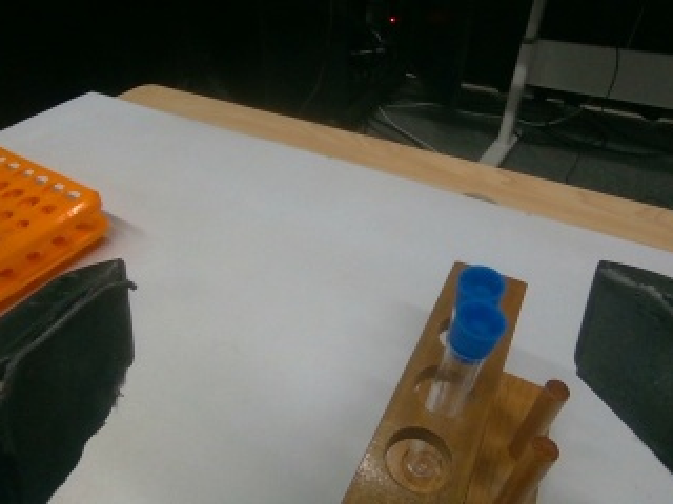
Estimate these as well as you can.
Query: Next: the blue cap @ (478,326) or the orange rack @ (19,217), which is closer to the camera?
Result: The blue cap
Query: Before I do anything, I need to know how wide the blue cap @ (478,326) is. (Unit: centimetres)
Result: 1.3 cm
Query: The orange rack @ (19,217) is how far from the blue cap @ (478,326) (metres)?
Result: 0.334 m
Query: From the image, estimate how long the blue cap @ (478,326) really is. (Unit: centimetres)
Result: 2.0 cm
